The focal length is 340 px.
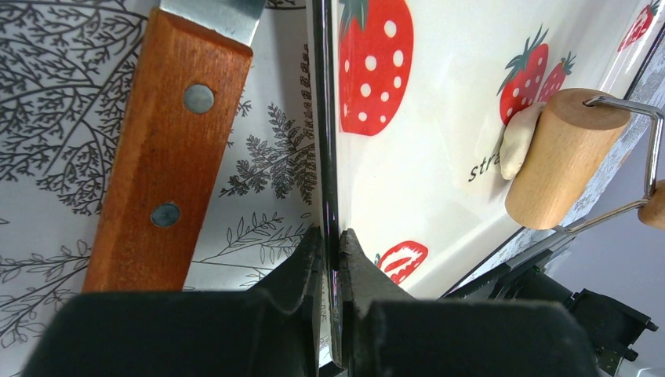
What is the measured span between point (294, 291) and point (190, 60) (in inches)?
2.19

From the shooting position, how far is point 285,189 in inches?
4.98

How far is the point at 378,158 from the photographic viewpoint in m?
0.15

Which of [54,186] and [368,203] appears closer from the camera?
[54,186]

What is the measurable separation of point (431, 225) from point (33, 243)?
0.19 meters

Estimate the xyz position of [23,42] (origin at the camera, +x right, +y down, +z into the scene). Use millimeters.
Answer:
(-60, -29, 64)

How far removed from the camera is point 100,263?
8.3 centimetres

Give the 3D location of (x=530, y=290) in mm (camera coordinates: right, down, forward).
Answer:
(282, 142, 480)

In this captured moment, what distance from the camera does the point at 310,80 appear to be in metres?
0.11

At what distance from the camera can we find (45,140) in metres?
0.07

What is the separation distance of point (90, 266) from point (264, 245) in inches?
2.38

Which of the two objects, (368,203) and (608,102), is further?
(608,102)

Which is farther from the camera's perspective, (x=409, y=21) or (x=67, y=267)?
(x=409, y=21)

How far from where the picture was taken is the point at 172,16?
0.229 ft

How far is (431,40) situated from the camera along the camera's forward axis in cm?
13.1

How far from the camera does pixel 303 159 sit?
0.408 feet

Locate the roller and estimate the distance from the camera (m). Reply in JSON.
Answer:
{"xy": [563, 157], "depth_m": 0.199}

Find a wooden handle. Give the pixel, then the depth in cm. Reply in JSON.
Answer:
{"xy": [168, 149], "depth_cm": 7.8}

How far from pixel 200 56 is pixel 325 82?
42 millimetres
